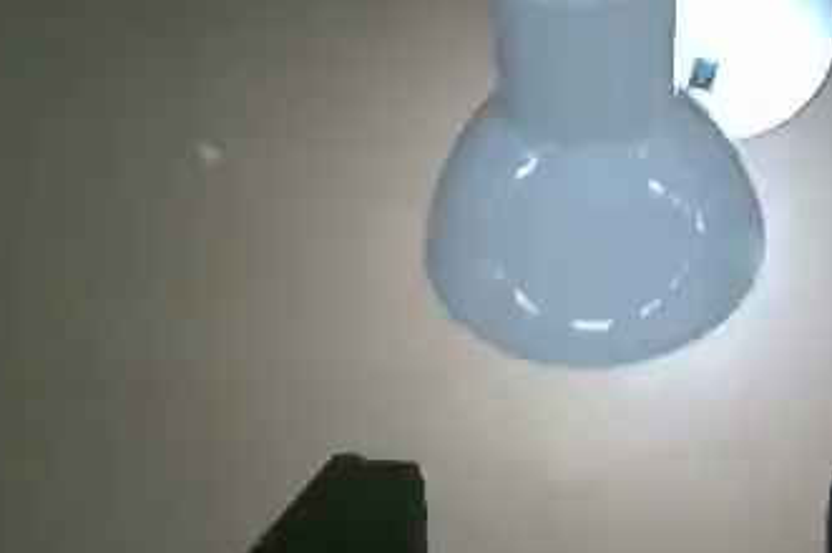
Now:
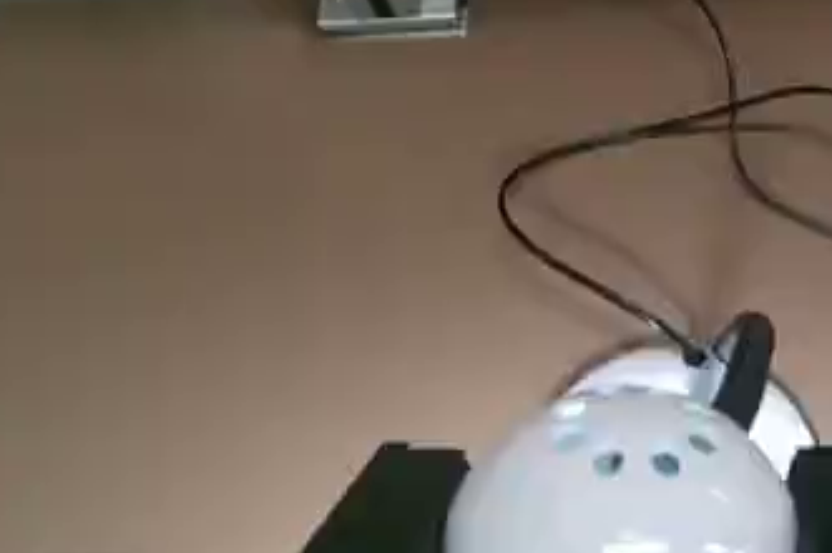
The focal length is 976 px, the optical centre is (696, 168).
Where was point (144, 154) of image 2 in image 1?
out of view
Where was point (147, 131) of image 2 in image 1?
out of view
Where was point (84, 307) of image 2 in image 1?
out of view
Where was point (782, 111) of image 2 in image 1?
out of view
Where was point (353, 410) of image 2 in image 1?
out of view
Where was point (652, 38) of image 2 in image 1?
out of view
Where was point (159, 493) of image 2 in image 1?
out of view
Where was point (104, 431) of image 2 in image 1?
out of view
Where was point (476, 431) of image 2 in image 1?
out of view
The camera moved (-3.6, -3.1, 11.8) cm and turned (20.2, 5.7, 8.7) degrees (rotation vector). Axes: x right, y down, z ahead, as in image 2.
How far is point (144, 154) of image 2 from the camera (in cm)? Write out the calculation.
Match in image 1: out of view, so can't triangulate
Depth ≈ 52.6 cm
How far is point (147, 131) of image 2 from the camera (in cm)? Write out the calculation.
Match in image 1: out of view, so can't triangulate
Depth ≈ 53.2 cm
